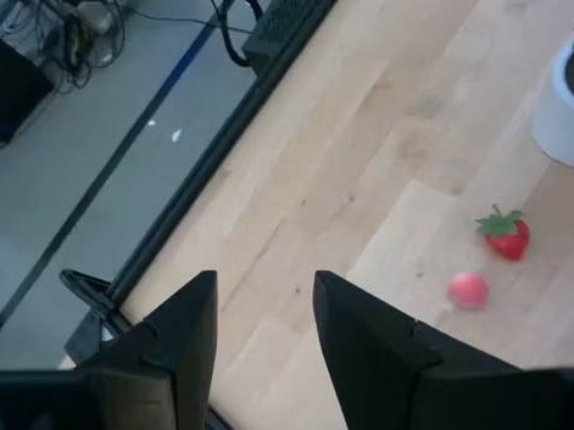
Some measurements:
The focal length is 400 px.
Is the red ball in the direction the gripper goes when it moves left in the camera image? no
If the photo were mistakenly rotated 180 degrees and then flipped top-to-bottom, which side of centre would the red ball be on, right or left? left
